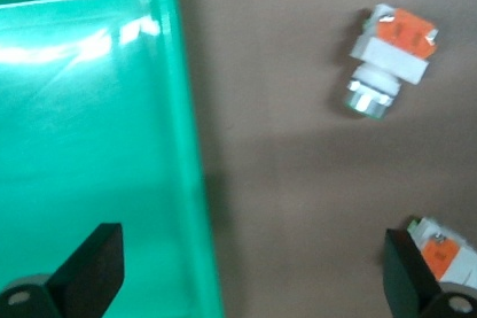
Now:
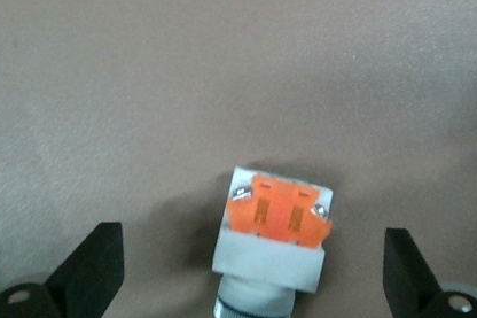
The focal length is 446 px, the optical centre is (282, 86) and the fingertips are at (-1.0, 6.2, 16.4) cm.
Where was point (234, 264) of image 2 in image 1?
[375, 58]
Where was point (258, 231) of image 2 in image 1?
[393, 42]
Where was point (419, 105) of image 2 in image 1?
out of view
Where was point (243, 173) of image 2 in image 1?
[389, 8]
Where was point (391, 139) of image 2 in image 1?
[476, 10]
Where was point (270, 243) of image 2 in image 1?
[398, 51]
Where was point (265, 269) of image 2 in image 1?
[392, 65]
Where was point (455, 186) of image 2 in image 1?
out of view
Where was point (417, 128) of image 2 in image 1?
out of view
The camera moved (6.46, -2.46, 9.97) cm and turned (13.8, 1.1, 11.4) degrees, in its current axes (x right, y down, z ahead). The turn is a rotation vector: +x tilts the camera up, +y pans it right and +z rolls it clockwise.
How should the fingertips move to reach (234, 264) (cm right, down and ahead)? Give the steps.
Same point in image 1: (375, 58)
Lens distortion: small
Corrected for the turn = (375, 58) rotated by (-13.8, -1.1, -11.4) degrees = (370, 148)
Parallax in x = 370 - 234 = 136 px
Pixels from centre = 370 - 282 = 88 px
Depth = (focal length * move right - pixels from centre * move ahead) / parallax = (446 * 6.46 - 88 * 9.97) / 136 = (2881.16 - 877.36) / 136 = 2003.8 / 136 = 14.7 cm
Right of the camera = (x - centre x) * depth / focal length = (234 - 282) * 14.7 / 446 = -1.6 cm
Down from the camera = (y - centre y) * depth / focal length = (264 - 86) * 14.7 / 446 = 5.9 cm
From the fingertips = (right, down, depth) - fingertips = (-1.6, 5.9, 14.7) - (-1.0, 6.2, 16.4) = (-0.6, -0.3, -1.7) cm
Would closing now pinch that exact spot? yes
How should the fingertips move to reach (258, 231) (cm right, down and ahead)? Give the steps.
Same point in image 1: (393, 42)
Lens distortion: small
Corrected for the turn = (393, 42) rotated by (-13.8, -1.1, -11.4) degrees = (384, 129)
Parallax in x = 384 - 258 = 126 px
Pixels from centre = 384 - 282 = 102 px
Depth = (focal length * move right - pixels from centre * move ahead) / parallax = (446 * 6.46 - 102 * 9.97) / 126 = (2881.16 - 1016.94) / 126 = 1864.22 / 126 = 14.8 cm
Right of the camera = (x - centre x) * depth / focal length = (258 - 282) * 14.8 / 446 = -0.8 cm
Down from the camera = (y - centre y) * depth / focal length = (231 - 86) * 14.8 / 446 = 4.8 cm
From the fingertips = (right, down, depth) - fingertips = (-0.8, 4.8, 14.8) - (-1.0, 6.2, 16.4) = (0.2, -1.4, -1.6) cm
Would closing now pinch that exact spot? maybe
